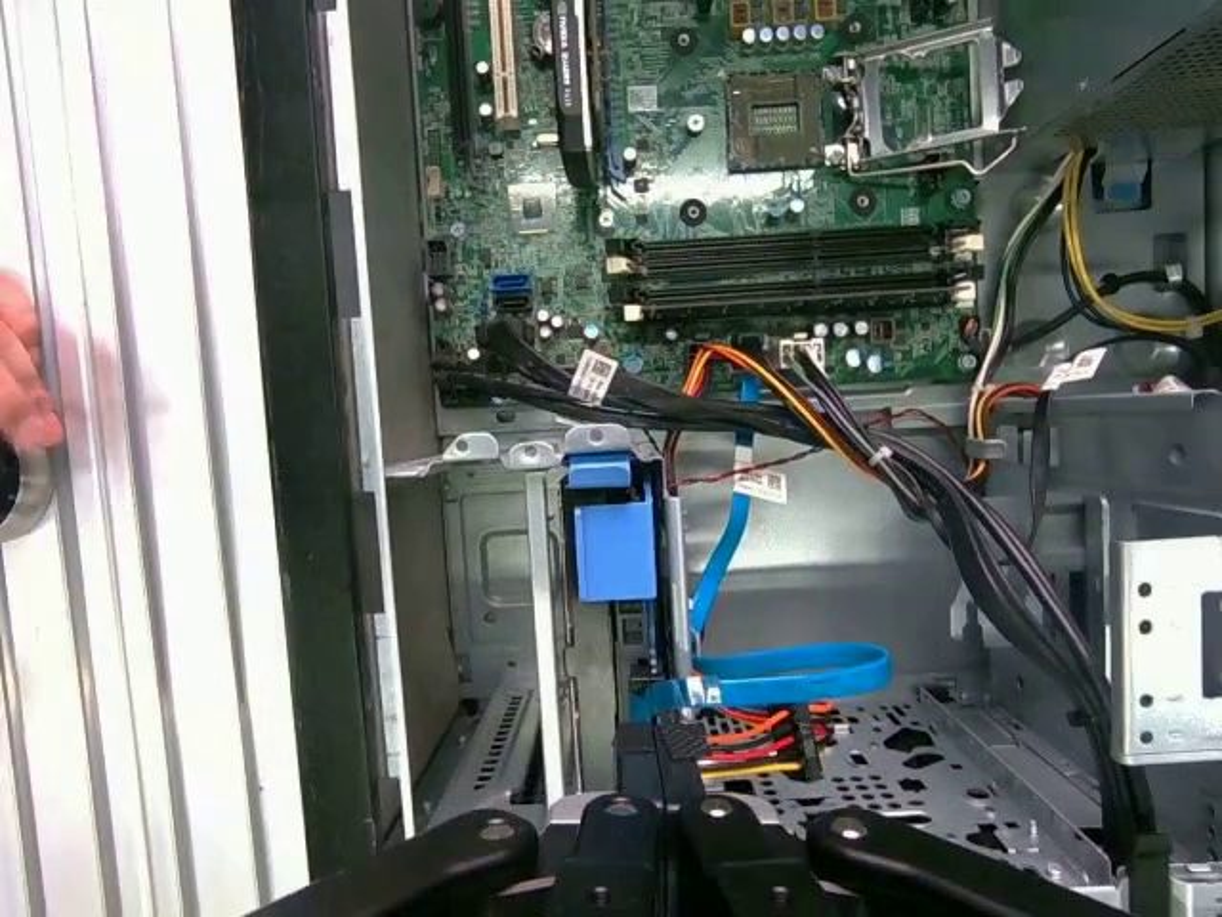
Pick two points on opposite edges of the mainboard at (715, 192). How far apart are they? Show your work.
Physical size ≈ 24.3 cm
Edges: (424, 192), (974, 192)
Size in pixels = 974 - 424 = 550 px
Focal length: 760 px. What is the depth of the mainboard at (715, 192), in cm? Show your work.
Depth = focal length · physical size / size in pixels = 760 · 24.3 / 550 = 33.6 cm
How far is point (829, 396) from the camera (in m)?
0.293
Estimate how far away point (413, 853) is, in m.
0.101
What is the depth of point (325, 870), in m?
0.196
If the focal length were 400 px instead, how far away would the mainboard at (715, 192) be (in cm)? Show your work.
Depth = focal length · physical size / size in pixels = 400 · 24.3 / 550 = 17.7 cm
